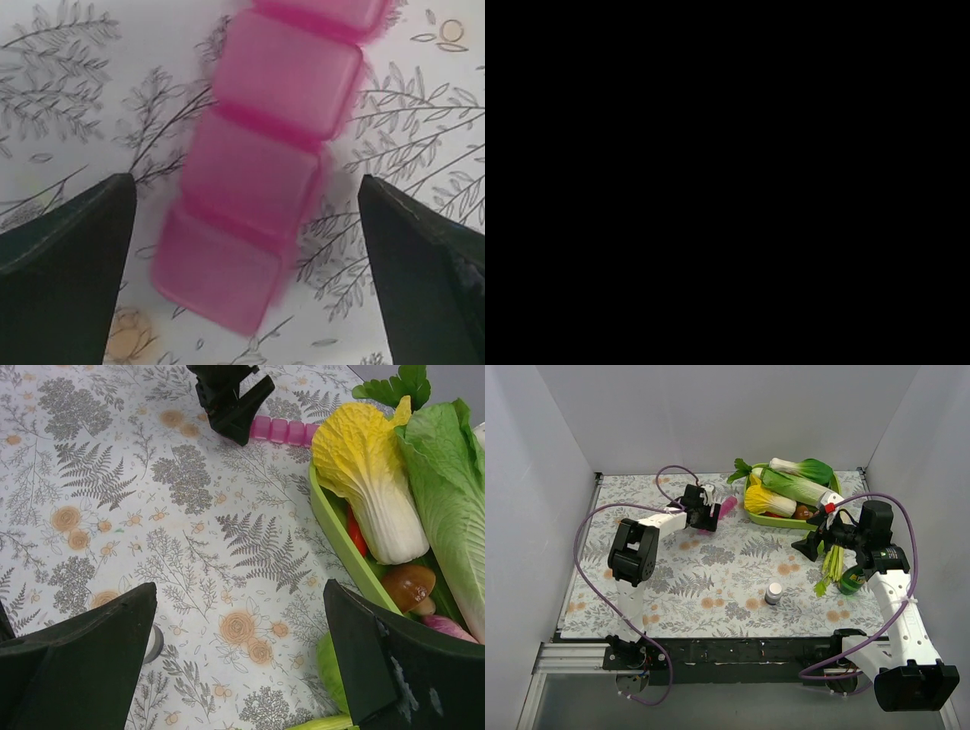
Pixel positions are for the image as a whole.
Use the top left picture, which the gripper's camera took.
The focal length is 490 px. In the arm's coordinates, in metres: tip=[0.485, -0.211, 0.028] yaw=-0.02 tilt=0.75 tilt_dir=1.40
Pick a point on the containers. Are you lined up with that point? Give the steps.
Containers: at (287, 75)
Spot straight below the gripper: (247, 186)
Error right in the picture ≈ 0.008 m
Error up in the picture ≈ 0.034 m
Picture right, in the arm's axes = (cos(yaw), sin(yaw)) = (cos(-0.02), sin(-0.02)) = (1.000, -0.020)
Picture up, in the arm's axes = (-sin(yaw), cos(yaw)) = (0.020, 1.000)
Move = error right · picture right + error up · picture up = 0.008 · (1.000, -0.020) + 0.034 · (0.020, 1.000) = (0.009, 0.034) m
New position = tip + move = (0.485, -0.211) + (0.009, 0.034) = (0.494, -0.177) m
Distance to move = √(0.009² + 0.034²) = 0.035 m
Lined up (within 0.02 m)? 0.035 ≥ 0.02, so no
